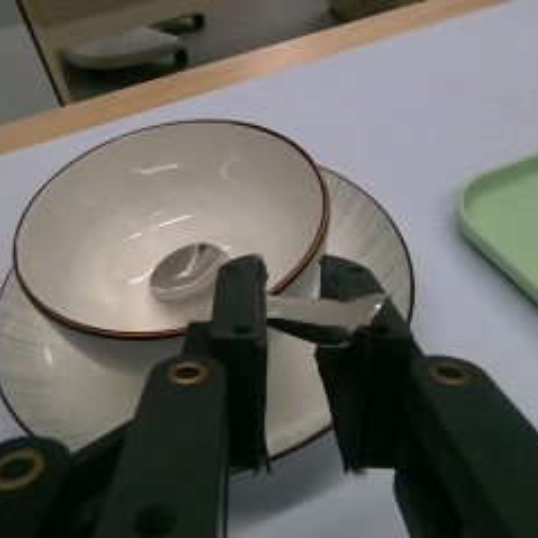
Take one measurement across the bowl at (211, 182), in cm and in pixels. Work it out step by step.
True size ≈ 11.1 cm
Edge pixels: (23, 287), (317, 166)
Size in pixels = √((317 − 23)² + (287 − 166)²) = 318 px
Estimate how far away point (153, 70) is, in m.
1.71
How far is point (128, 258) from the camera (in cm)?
21.0
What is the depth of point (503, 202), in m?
0.26
